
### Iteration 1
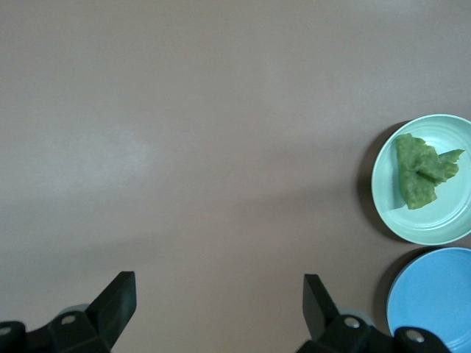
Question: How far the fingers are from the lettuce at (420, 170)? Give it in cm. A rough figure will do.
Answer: 39


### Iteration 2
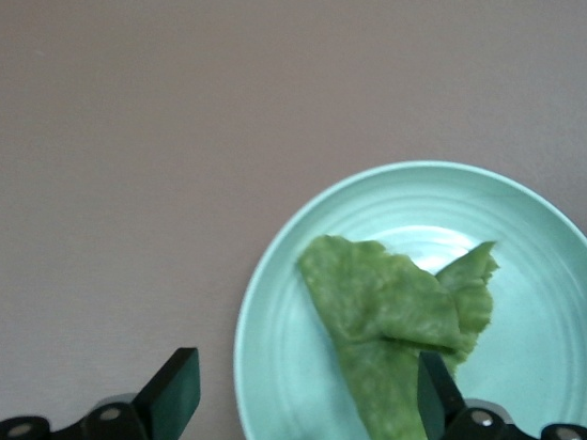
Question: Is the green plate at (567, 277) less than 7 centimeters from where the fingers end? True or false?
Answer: false

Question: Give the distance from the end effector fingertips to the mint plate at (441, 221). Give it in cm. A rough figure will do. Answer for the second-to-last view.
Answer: 44

